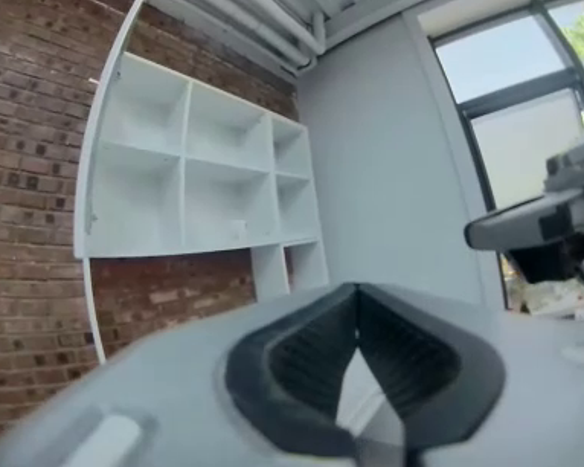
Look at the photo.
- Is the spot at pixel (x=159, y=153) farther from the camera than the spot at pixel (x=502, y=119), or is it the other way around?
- the spot at pixel (x=502, y=119)
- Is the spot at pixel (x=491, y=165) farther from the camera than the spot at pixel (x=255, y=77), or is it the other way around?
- the spot at pixel (x=255, y=77)
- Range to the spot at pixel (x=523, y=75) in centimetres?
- 79.5 cm
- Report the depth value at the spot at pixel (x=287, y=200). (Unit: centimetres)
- 134.4 cm
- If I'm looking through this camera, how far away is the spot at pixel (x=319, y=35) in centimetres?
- 123.9 cm
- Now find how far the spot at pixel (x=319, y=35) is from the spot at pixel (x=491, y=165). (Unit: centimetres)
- 152.5 cm
